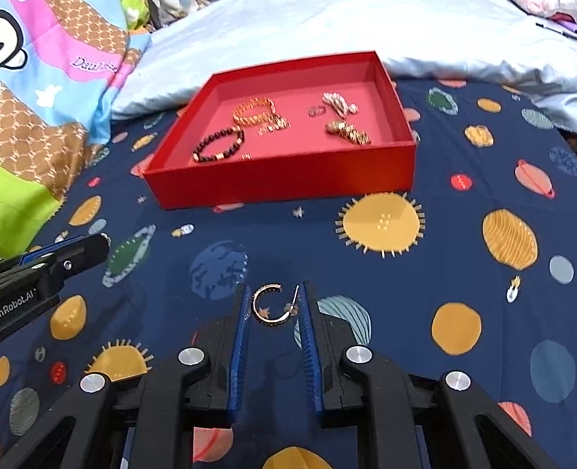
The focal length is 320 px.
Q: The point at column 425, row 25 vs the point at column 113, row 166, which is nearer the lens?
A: the point at column 113, row 166
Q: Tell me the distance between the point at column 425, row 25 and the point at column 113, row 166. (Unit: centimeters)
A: 60.9 cm
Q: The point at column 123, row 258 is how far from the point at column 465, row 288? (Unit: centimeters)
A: 28.6 cm
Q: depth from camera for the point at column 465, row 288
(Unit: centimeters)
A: 19.6 cm
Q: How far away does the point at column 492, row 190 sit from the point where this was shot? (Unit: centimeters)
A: 24.5 cm
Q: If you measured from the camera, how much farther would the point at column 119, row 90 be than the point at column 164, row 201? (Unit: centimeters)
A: 21.4 cm
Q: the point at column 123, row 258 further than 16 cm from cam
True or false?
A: true
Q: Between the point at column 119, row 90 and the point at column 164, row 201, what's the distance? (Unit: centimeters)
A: 37.9 cm
